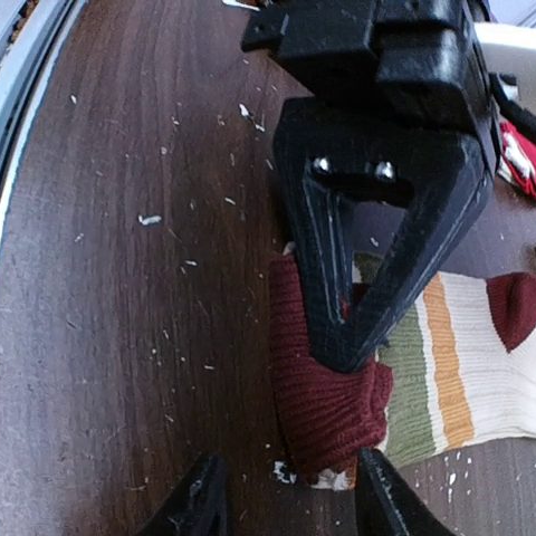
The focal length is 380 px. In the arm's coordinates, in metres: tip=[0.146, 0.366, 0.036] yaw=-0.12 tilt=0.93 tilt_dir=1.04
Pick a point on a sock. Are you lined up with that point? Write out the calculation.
Sock: pixel (493, 360)
Spot straight below the gripper: (252, 461)
Gap right in the picture: about 0.127 m
Gap up in the picture: about 0.038 m
Picture right, in the arm's axes = (cos(yaw), sin(yaw)) = (cos(-0.12), sin(-0.12)) = (0.993, -0.120)
Picture up, in the arm's axes = (-sin(yaw), cos(yaw)) = (0.120, 0.993)
Move = gap right * picture right + gap up * picture up = 0.127 * (0.993, -0.120) + 0.038 * (0.120, 0.993) = (0.131, 0.022) m
Goal = tip + move = (0.146, 0.366) + (0.131, 0.022) = (0.277, 0.388) m
Length of the move = sqrt(0.131^2 + 0.022^2) = 0.133 m
Lined up (within 0.02 m)? 0.133 >= 0.02, so no
